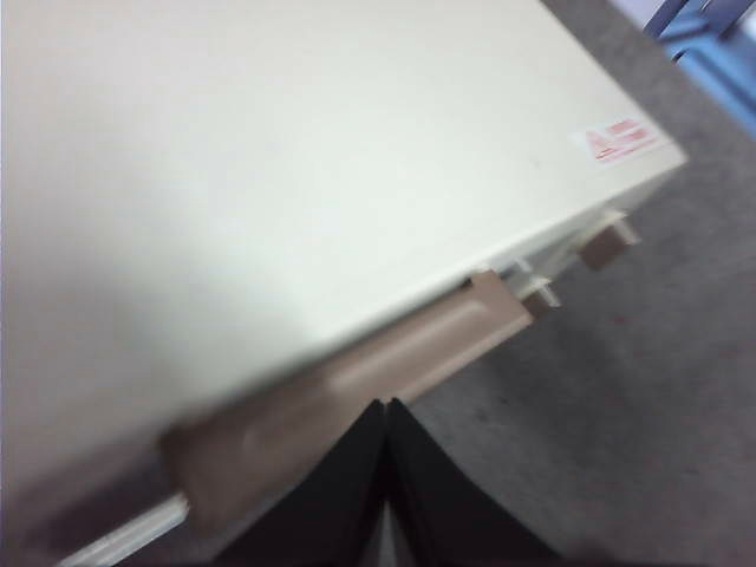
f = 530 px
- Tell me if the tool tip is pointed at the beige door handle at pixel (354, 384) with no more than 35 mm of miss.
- yes
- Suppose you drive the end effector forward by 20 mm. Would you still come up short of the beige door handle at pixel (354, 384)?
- yes
